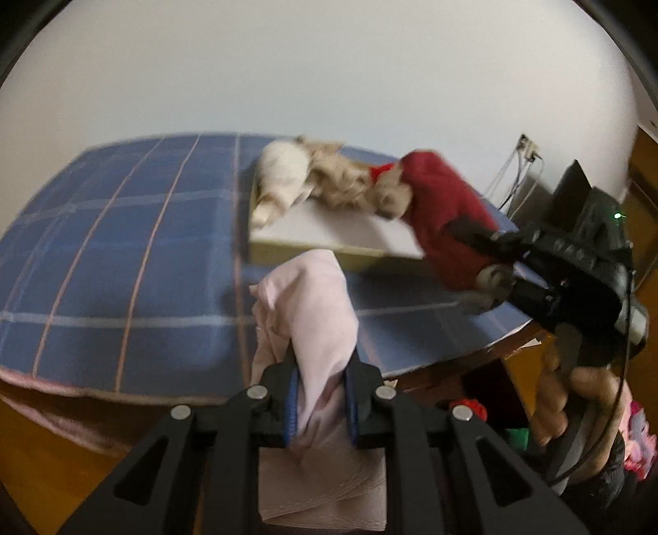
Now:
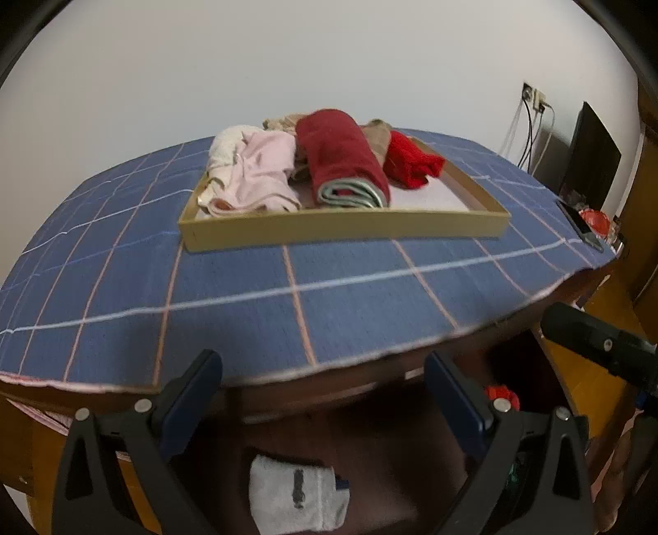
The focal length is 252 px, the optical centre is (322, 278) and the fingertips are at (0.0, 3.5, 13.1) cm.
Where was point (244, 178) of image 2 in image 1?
[301, 201]
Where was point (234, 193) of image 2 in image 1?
[293, 214]
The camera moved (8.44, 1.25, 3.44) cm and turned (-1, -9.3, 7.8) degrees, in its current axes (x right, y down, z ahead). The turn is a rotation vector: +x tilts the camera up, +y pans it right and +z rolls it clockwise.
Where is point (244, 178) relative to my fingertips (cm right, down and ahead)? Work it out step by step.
Match in image 1: (301, 201)
Lens distortion: too large to triangulate
Estimated depth ≈ 22.1 cm
Right of the camera ≈ -7.5 cm
Down from the camera ≈ -9.6 cm
Offset = (right, down, depth) − fingertips = (-7.5, -9.6, 22.1) − (0.0, 3.5, 13.1) = (-7.5, -13.1, 9.0) cm
Between the fingers? no
